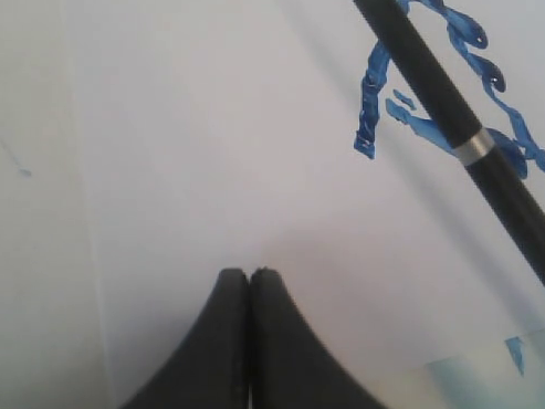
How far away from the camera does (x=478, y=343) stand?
16.6cm

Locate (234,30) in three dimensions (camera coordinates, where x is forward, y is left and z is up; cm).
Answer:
(16.3, 1.1, 5.3)

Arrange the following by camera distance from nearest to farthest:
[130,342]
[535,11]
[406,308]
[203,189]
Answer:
1. [130,342]
2. [203,189]
3. [406,308]
4. [535,11]

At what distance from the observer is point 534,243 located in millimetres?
130

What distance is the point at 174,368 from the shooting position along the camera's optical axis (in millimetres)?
79

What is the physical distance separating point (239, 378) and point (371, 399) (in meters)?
0.018

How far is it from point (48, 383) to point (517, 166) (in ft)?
0.588

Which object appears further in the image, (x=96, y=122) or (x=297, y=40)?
(x=297, y=40)

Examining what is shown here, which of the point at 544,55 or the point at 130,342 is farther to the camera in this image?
the point at 544,55

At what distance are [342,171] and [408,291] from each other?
1.52 inches

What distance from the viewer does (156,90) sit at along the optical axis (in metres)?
0.141

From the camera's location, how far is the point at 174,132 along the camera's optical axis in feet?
0.455

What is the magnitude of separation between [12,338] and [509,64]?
218mm

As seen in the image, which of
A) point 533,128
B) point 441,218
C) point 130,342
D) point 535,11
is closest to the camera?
point 130,342

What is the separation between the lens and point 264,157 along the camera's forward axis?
0.495 feet

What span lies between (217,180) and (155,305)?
0.036 m

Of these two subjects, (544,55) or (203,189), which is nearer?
(203,189)

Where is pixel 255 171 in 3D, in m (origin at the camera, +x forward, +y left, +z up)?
(0.147, 0.005, 0.009)

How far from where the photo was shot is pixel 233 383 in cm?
7.7

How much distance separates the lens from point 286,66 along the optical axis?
0.169 meters

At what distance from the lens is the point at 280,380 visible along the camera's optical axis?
0.078m

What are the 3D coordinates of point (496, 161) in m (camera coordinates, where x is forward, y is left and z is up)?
(0.127, -0.051, 0.010)

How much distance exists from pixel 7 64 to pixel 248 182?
6.5cm
